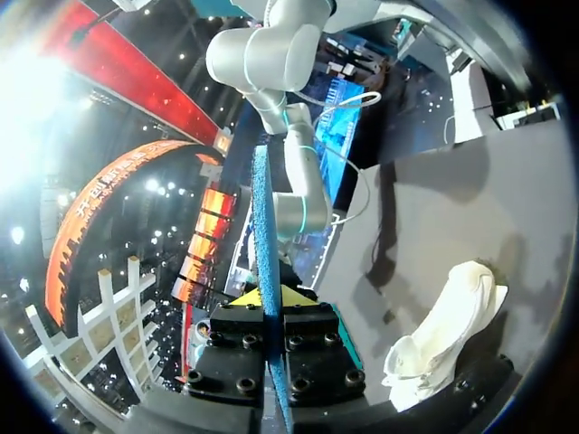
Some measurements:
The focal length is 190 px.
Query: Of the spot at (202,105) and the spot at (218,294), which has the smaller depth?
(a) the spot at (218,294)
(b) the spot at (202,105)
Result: b
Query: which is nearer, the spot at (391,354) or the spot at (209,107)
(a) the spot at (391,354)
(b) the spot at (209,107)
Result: a
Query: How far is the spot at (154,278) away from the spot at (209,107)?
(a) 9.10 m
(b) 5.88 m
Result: b
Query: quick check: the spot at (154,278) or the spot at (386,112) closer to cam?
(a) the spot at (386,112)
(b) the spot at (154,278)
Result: a
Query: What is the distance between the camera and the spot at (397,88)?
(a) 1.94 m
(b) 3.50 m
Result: a
